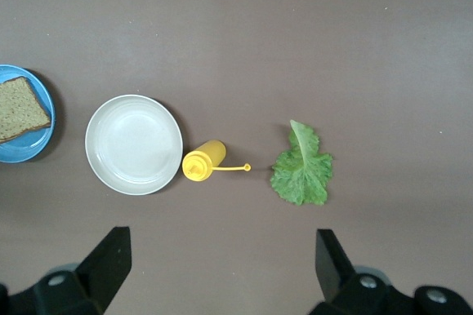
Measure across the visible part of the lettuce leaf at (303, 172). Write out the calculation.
True size: about 14.0 cm
Opposite edges: (292, 202), (317, 135)
Size in pixels = sqrt((317 - 292)^2 + (202 - 135)^2) = 72 px
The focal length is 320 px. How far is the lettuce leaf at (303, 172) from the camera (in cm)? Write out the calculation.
Distance = focal length * true size / size in pixels = 320 * 14.0 / 72 = 62.2 cm
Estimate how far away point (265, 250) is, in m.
0.63
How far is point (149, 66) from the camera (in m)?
0.62
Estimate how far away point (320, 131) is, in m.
0.60
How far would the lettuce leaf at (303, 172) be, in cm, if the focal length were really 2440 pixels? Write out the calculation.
Distance = focal length * true size / size in pixels = 2440 * 14.0 / 72 = 474.4 cm
